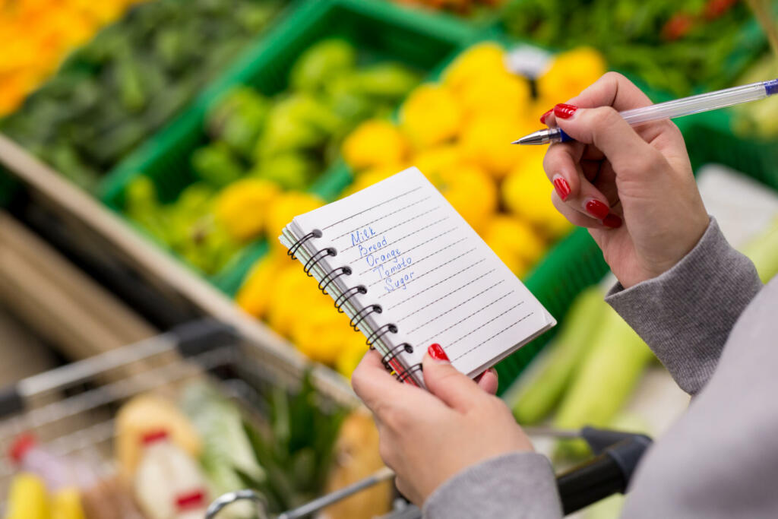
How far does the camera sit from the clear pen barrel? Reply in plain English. The distance between the lens and the clear pen barrel is 61.2 cm.
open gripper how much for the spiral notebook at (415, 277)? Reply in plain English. To fit around the spiral notebook at (415, 277), the fingers should spread 10.4 cm.
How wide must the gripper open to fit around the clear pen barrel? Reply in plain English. The clear pen barrel measures 1.0 cm across.
